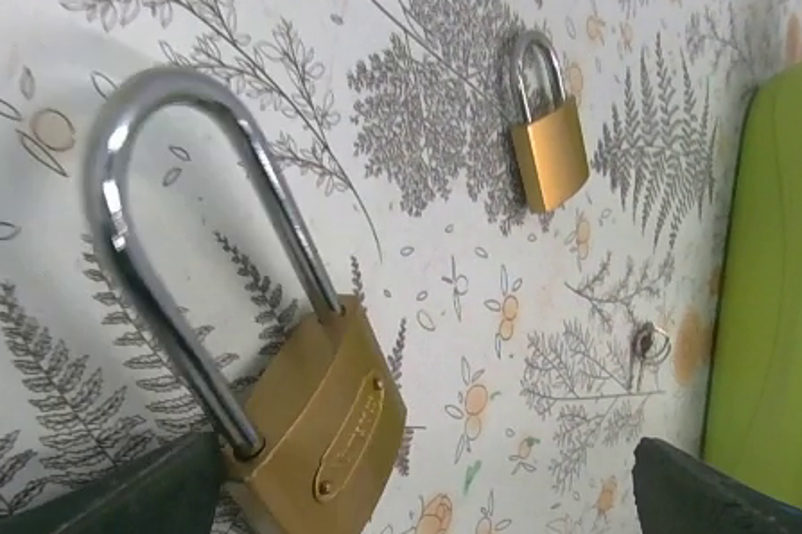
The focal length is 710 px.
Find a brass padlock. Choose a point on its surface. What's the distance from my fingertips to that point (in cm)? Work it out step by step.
Where the fingertips would meet: at (424, 453), depth ~ 14.9 cm
Brass padlock: at (549, 138), depth ~ 24.1 cm
Forward = object depth - fingertip depth = 24.1 - 14.9 = 9.2 cm
Right of the fingertips ~ 4.2 cm
Down from the fingertips ~ -9.7 cm
Total distance = sqrt(forward**2 + right**2 + down**2) = sqrt(9.2**2 + 4.2**2 + (-9.7)**2) = 14.0 cm
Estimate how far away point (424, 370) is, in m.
0.22
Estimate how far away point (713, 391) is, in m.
0.44
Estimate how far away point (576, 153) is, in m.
0.25
